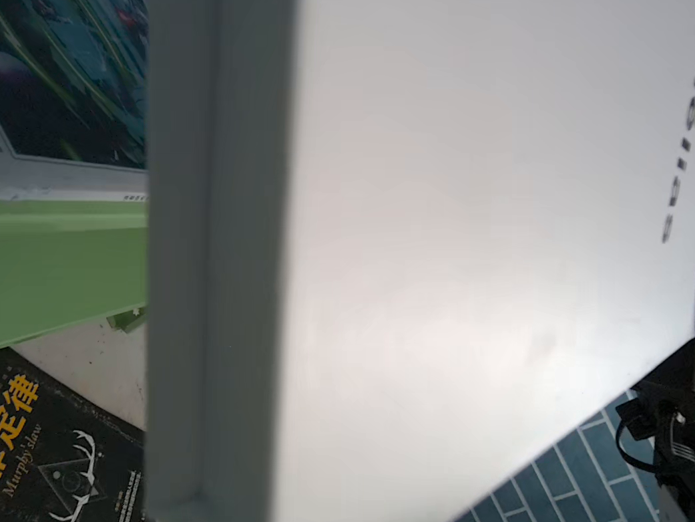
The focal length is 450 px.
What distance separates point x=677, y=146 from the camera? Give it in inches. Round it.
5 in
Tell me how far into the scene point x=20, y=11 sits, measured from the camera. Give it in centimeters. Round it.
19 cm
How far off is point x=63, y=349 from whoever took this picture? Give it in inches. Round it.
18 in
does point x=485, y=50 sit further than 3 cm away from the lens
yes
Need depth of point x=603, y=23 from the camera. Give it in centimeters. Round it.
8 cm
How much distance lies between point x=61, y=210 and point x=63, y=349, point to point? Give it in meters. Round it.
0.36 m
